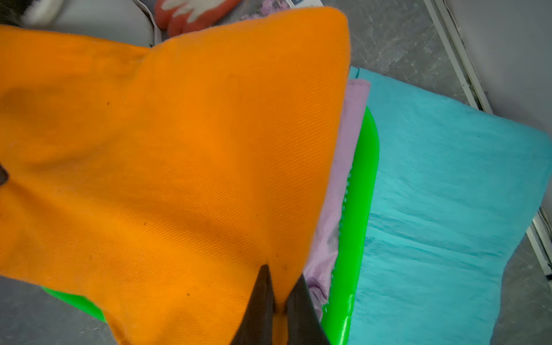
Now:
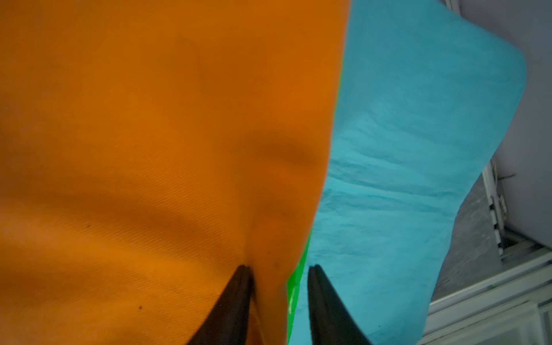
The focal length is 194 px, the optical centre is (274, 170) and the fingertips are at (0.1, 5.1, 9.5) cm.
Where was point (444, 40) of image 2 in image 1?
[465, 128]
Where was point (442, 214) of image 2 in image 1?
[485, 274]
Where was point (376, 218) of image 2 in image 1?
[416, 268]
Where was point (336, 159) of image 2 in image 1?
[377, 214]
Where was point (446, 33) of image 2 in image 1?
[466, 123]
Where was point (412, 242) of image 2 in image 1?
[456, 298]
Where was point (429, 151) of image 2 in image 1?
[462, 213]
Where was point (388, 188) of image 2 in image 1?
[426, 242]
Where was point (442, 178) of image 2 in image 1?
[479, 238]
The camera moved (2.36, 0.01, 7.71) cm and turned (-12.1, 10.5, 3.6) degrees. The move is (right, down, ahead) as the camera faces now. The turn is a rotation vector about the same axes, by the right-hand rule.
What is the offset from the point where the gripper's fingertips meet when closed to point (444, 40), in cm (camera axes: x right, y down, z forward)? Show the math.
In image 1: (465, 128)
Lens distortion: small, but non-square pixels can throw off triangulation
Depth ≈ 18.4 cm
Right of the camera ≈ 16.2 cm
Down from the camera ≈ -11.5 cm
From the fingertips = (right, down, depth) − fingertips = (16.2, -11.5, 18.4) − (0.1, 5.1, 9.5) = (16.1, -16.6, 8.9) cm
Would the fingertips close on that exact spot? no
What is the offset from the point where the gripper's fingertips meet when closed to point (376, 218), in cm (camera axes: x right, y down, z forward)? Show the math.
In image 1: (416, 268)
Lens distortion: small
Without the rotation = (416, 268) rotated by (12.1, -10.5, -3.6) degrees = (364, 207)
Parallax in x = 364 − 376 = -12 px
Pixels from centre = 364 − 274 = 90 px
Depth = (focal length × move right − pixels from centre × move ahead) ÷ parallax = (194 × 2.36 − 90 × 7.71) ÷ (-12) = (457.84 − 693.9) ÷ (-12) = -236.06 ÷ (-12) = 19.7 cm
Right of the camera ≈ 10.4 cm
Down from the camera ≈ 4.6 cm
From the fingertips = (right, down, depth) − fingertips = (10.4, 4.6, 19.7) − (0.1, 5.1, 9.5) = (10.3, -0.5, 10.2) cm
Would the fingertips close on that exact spot? no
